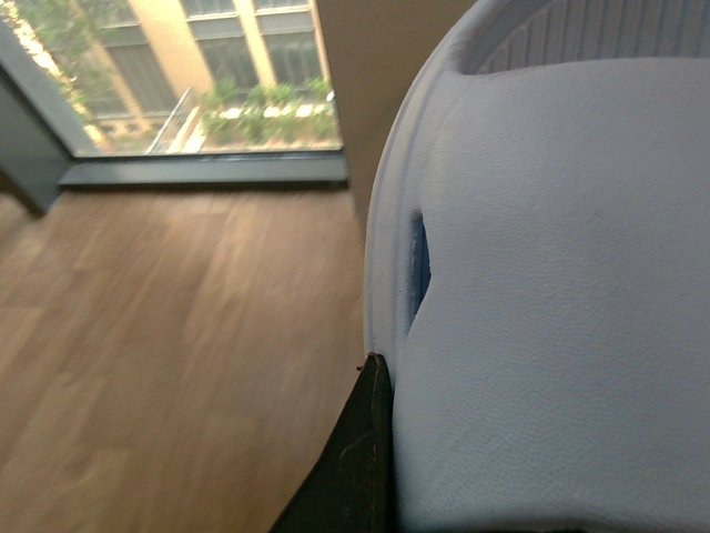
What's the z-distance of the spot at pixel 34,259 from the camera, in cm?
102.0
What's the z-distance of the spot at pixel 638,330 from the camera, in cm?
6.3
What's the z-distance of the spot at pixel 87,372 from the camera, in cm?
81.6
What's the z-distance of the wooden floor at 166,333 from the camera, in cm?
83.1
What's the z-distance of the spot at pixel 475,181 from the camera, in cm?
8.0
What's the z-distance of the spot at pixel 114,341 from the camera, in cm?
84.4
